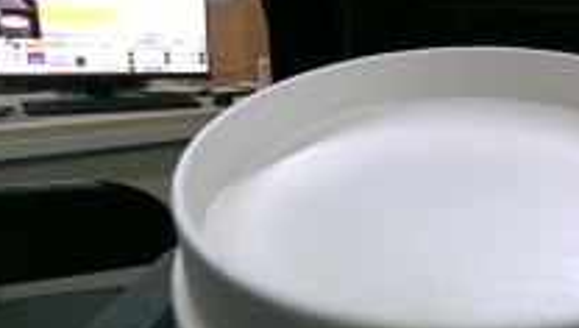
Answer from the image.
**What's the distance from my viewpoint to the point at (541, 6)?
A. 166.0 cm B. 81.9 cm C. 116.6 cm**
C

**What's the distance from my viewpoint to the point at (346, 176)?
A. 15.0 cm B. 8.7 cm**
B

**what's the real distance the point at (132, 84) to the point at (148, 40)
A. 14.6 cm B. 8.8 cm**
A

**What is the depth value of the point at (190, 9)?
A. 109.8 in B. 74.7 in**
B

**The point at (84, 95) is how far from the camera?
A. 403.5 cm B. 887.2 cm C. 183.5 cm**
C

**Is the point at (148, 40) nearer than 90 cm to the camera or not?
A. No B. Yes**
A

